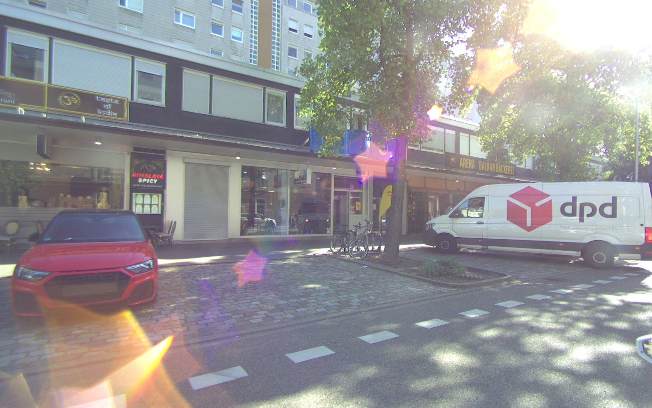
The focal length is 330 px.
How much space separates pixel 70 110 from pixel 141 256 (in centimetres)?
686

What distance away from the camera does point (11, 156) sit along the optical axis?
10.1 meters

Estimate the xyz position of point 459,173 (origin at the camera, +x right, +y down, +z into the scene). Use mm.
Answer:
(7570, -1844, 19270)

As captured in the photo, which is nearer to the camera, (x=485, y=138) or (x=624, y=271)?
(x=624, y=271)

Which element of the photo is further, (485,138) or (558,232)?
(485,138)

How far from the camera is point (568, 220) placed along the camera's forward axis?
10.4m

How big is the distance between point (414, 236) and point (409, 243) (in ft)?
11.7

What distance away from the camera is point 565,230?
10452 millimetres

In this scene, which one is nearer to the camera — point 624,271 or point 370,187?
point 624,271

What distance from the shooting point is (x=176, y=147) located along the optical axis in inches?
491

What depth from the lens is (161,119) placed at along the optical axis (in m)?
12.3

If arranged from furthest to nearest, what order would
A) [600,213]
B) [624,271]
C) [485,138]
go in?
[485,138]
[600,213]
[624,271]

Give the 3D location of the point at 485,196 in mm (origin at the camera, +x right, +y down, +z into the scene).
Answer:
(5526, -358, 11763)

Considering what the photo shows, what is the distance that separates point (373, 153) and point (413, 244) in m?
4.29

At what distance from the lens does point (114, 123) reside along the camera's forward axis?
37.7 ft

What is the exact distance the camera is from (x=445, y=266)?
8.17 meters

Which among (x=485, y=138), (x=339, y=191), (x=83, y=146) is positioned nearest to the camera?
(x=83, y=146)

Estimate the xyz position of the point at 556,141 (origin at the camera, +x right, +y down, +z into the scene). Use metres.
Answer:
(10.13, -2.77, 14.89)

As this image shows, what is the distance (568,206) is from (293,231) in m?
10.3

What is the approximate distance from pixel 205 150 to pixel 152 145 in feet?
6.02

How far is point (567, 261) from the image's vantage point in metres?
10.5

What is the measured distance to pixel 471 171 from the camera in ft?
63.1

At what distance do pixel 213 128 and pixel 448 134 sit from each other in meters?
14.8
